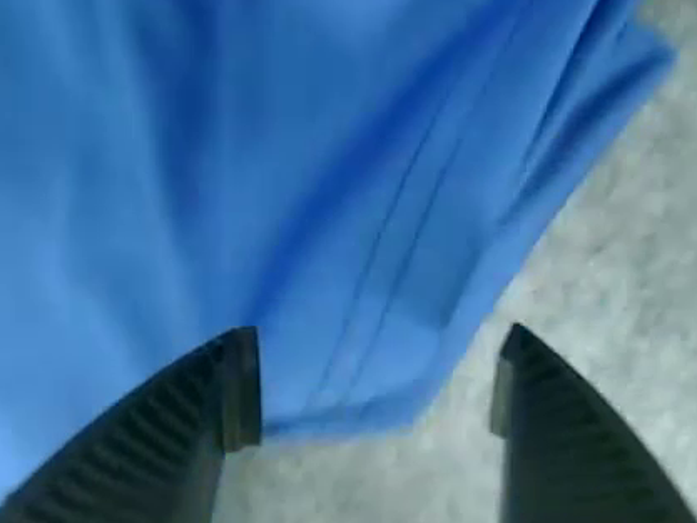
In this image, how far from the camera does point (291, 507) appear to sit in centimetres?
19.5

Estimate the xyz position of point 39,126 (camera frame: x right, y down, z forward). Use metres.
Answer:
(-0.062, -0.027, 0.147)

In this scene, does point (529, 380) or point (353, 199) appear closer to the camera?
point (529, 380)

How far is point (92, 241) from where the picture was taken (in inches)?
6.23

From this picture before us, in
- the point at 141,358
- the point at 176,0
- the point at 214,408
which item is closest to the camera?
the point at 214,408

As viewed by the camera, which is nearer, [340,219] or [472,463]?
[340,219]

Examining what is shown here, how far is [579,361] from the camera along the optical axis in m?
0.180

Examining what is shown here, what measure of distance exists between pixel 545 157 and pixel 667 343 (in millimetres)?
66

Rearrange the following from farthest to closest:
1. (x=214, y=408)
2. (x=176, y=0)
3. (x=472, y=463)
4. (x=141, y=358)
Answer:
(x=472, y=463)
(x=141, y=358)
(x=176, y=0)
(x=214, y=408)

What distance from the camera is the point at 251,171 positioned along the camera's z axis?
14.9cm

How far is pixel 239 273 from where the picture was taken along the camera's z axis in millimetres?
159

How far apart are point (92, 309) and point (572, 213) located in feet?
0.348

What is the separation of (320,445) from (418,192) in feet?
0.251

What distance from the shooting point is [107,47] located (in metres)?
0.138

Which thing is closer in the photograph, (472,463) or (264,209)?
(264,209)

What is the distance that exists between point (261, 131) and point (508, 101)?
0.047m

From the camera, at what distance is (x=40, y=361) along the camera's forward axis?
0.171 metres

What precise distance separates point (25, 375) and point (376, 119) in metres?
0.102

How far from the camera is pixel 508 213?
0.466ft

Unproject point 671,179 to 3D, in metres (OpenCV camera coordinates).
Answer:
(0.065, -0.017, 0.157)

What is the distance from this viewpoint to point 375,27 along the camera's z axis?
13.6 centimetres

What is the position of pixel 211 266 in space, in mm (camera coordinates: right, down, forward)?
(-29, 1, 160)

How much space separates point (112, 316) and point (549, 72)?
10.5 centimetres
